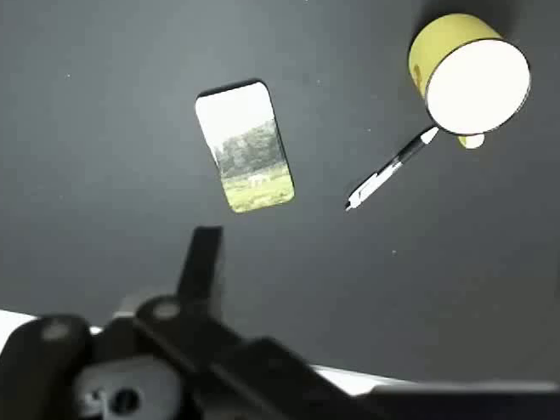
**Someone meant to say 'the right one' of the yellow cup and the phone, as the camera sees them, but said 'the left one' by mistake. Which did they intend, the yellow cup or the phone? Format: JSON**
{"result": "the yellow cup"}

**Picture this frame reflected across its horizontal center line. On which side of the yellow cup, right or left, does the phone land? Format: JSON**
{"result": "left"}

